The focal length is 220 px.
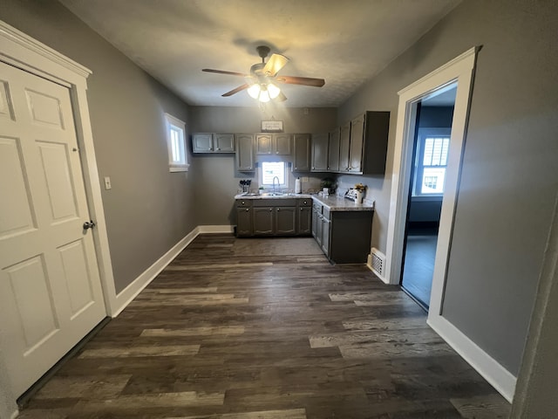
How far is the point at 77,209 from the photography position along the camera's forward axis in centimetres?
189

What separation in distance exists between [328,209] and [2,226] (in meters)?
3.16

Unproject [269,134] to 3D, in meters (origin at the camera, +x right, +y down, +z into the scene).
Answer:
(-0.19, -1.53, 4.55)

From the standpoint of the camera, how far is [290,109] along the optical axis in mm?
4668

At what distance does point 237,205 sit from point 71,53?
120 inches

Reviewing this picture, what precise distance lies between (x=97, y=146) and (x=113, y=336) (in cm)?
173

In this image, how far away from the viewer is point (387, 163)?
2822 millimetres

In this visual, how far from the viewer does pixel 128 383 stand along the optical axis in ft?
5.00

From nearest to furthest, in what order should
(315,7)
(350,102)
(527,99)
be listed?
1. (527,99)
2. (315,7)
3. (350,102)

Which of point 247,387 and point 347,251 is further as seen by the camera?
point 347,251

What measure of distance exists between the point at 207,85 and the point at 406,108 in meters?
2.77

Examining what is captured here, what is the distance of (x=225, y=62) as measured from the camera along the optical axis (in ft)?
8.61

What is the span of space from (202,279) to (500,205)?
302 centimetres

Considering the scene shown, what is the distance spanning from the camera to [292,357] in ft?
5.67

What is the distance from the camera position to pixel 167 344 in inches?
73.2

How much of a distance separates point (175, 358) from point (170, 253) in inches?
82.3

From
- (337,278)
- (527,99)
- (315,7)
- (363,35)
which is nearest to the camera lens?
(527,99)

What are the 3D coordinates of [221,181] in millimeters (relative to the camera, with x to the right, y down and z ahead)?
(-1268, -629, 4910)

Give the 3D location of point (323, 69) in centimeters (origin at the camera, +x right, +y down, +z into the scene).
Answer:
(56, -179, 283)

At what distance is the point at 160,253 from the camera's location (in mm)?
3248

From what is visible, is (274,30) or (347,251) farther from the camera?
(347,251)

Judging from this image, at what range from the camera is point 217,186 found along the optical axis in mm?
4926

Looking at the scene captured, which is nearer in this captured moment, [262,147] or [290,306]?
[290,306]
